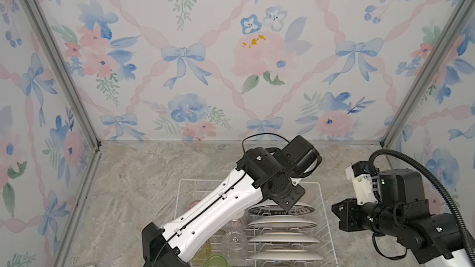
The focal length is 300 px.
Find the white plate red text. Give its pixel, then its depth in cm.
(275, 237), 84.5 cm
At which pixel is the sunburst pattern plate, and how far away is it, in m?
(282, 223), 0.940 m
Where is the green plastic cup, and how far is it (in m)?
(216, 266), 0.798 m
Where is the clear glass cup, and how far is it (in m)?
(235, 243), 0.840 m
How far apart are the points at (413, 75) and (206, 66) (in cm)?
70.1
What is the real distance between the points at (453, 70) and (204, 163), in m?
0.847
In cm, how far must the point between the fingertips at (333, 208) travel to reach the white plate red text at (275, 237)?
18.7
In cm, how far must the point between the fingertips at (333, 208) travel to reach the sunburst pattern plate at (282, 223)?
22.9
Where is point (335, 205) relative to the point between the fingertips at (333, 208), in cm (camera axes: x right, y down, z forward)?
0.0, -0.7, -1.4
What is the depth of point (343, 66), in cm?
101.6
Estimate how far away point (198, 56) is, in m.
0.989
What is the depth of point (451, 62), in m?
0.920
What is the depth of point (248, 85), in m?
1.071
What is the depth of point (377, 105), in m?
1.131
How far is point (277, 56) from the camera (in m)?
0.991
